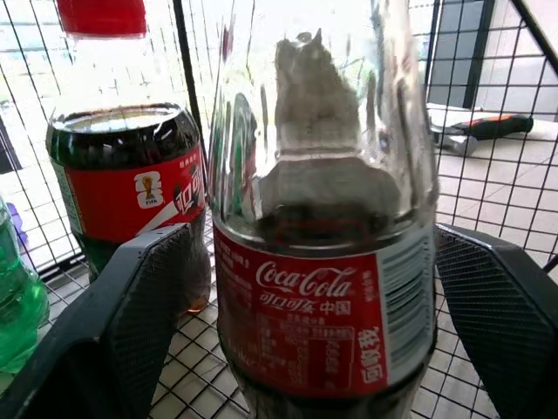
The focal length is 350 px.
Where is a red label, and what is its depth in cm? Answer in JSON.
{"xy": [301, 327], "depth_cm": 6.4}
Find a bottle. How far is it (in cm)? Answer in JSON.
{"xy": [125, 144], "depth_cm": 12.8}
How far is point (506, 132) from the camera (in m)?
0.476
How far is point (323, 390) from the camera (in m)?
0.065
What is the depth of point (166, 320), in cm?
7.6
